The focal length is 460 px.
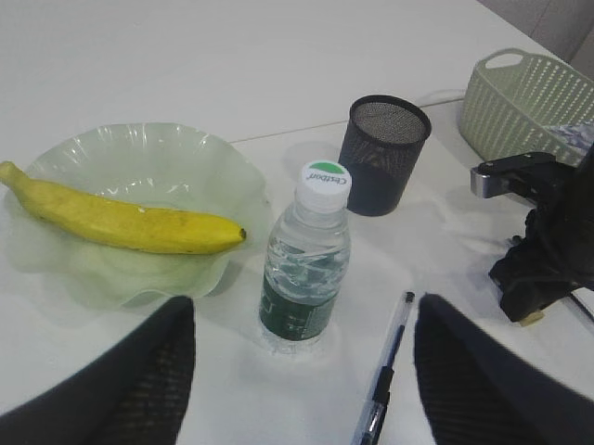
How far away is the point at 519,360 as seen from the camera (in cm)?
8.7

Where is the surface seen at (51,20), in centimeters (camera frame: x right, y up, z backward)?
(-37.4, 28.4, -70.0)

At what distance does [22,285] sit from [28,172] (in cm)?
9.7

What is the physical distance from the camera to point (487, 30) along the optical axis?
0.910 metres

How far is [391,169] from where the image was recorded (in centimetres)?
45.8

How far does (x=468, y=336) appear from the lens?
0.311 feet

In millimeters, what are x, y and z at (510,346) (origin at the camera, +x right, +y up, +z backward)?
(193, -126, -419)

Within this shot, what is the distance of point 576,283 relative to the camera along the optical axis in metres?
0.366

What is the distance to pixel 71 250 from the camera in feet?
1.359

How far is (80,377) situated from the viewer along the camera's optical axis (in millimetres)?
80

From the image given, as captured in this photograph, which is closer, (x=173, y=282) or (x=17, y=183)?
(x=17, y=183)

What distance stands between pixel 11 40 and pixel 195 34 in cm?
25.7

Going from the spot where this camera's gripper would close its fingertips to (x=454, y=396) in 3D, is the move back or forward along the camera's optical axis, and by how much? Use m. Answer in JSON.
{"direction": "back", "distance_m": 0.026}

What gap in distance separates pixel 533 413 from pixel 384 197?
42.5 centimetres

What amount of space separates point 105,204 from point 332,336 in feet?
0.768

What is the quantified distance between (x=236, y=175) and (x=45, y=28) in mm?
447

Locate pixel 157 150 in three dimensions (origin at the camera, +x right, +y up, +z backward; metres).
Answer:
(-0.148, 0.060, -0.480)

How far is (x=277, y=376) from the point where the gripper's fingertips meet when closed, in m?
0.269

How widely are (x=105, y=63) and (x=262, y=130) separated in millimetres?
250

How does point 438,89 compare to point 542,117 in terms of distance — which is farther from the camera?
point 438,89

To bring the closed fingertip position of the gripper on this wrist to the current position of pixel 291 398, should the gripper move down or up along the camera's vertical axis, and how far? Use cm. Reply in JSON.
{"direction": "down", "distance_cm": 11.7}

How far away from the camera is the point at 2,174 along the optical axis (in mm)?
349

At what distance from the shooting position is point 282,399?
356 mm

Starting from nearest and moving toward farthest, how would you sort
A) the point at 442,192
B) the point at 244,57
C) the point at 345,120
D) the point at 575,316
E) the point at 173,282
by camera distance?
the point at 173,282 < the point at 575,316 < the point at 442,192 < the point at 345,120 < the point at 244,57

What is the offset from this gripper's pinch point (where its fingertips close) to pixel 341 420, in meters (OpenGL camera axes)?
(0.031, -0.131, -0.231)

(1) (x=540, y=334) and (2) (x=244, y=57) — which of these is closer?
(1) (x=540, y=334)

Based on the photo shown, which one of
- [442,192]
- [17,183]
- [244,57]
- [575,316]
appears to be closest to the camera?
[17,183]
